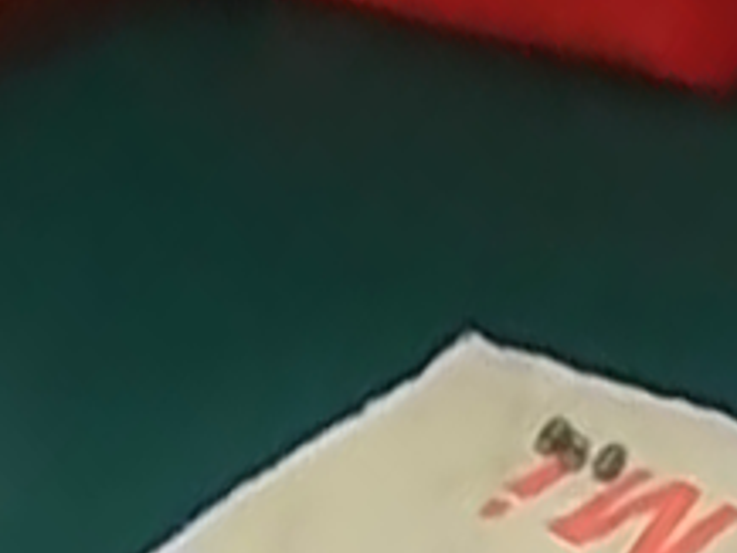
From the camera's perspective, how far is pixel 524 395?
54.1cm

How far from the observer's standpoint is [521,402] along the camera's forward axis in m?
0.539

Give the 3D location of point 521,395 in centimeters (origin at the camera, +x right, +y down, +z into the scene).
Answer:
(3.6, 2.8, 54.1)

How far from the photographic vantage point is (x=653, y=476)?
19.86 inches

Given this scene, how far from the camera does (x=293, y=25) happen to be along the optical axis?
2.614ft

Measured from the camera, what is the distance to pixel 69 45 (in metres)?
0.775

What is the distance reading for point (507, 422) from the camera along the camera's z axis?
530 millimetres

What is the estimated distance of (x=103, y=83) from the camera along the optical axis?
78.6cm

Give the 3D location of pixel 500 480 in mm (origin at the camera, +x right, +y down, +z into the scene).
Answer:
(29, 44, 505)

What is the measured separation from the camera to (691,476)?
0.509 m

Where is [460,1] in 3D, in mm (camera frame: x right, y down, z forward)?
(29, -87, 732)

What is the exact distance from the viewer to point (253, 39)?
0.796m
